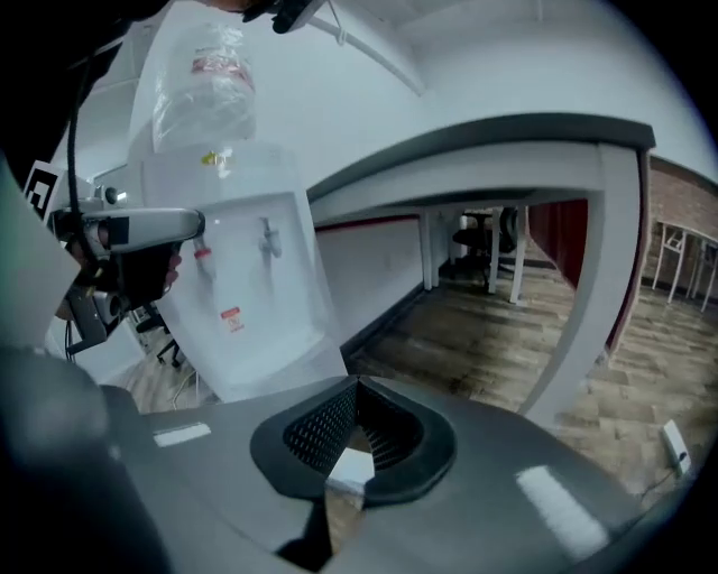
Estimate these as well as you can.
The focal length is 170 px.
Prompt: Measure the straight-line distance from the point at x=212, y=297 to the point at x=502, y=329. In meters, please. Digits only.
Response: 1.224

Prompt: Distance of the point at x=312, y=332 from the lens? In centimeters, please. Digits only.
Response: 36.6

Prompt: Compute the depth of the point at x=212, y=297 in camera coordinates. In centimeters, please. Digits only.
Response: 23.2

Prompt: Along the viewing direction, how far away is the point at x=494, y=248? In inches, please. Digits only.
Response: 41.0

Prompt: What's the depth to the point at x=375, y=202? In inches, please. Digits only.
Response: 10.5

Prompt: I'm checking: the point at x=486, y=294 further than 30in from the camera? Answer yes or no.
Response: yes

